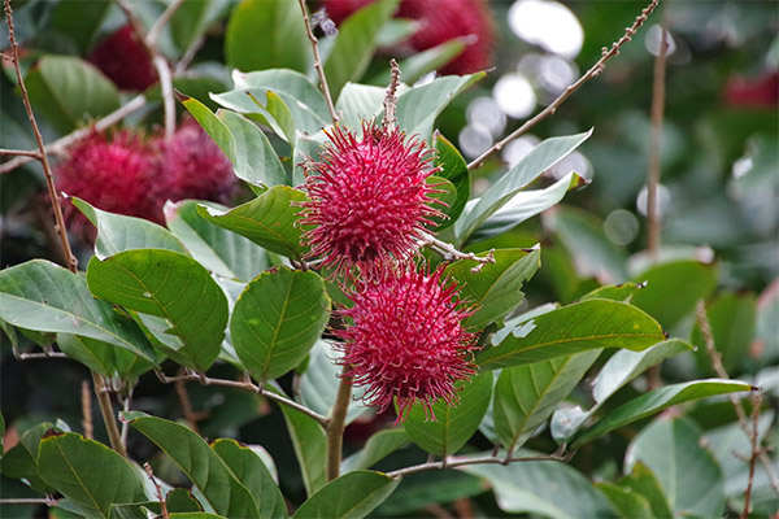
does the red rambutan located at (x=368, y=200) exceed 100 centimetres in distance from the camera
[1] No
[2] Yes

[1] No

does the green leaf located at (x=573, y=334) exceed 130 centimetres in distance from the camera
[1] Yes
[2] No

[2] No

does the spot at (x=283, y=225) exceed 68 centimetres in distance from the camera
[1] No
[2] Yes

[1] No

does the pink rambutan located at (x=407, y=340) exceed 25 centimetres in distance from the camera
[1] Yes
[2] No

[1] Yes

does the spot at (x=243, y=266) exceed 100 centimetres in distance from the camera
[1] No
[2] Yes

[1] No

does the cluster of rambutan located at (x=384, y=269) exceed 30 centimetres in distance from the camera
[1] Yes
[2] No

[1] Yes

